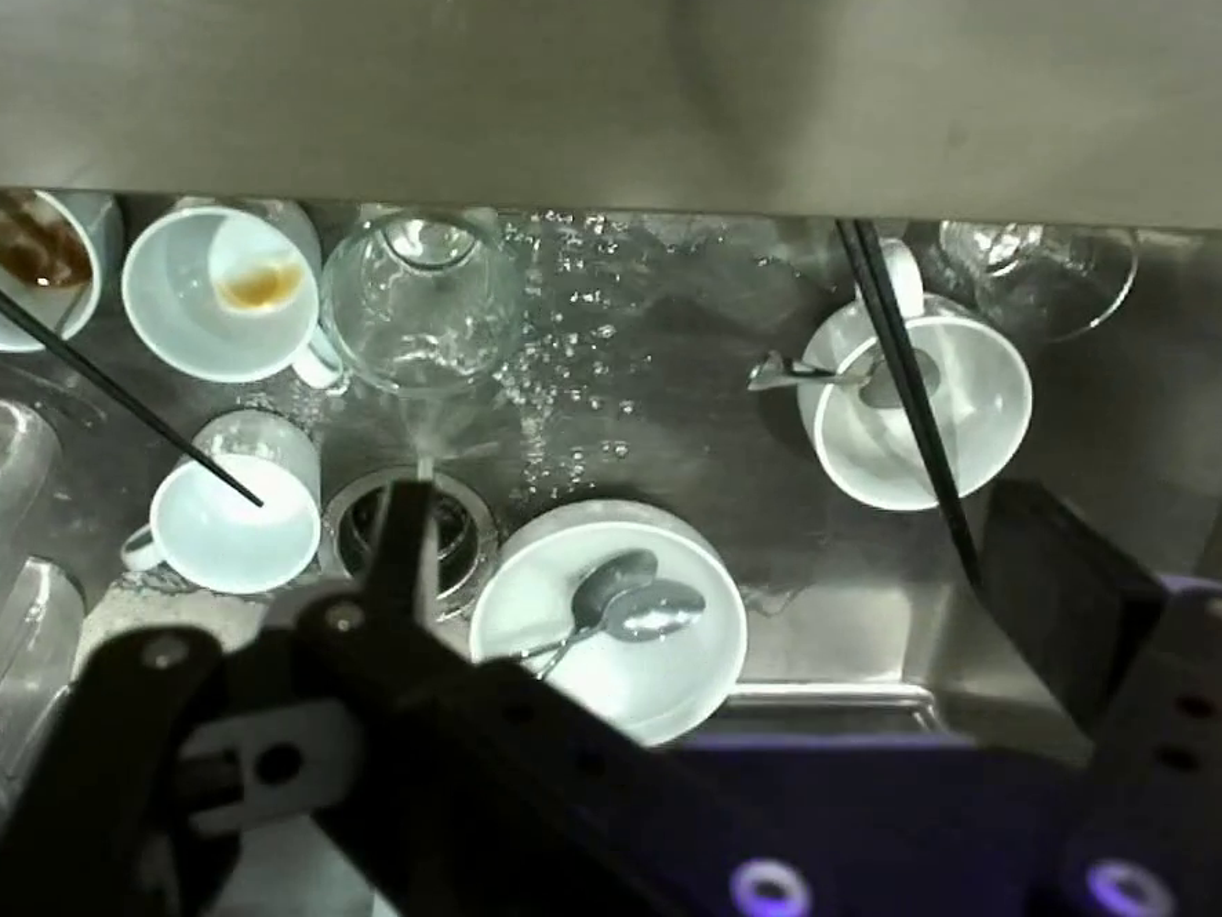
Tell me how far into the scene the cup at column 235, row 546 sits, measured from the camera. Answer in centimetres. It's roughly 56.4 cm from the lens.
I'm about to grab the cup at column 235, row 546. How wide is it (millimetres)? Just about 86 mm.
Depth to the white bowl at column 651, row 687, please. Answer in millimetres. It's about 647 mm away.
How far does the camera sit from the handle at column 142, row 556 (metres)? 0.598 m from the camera.
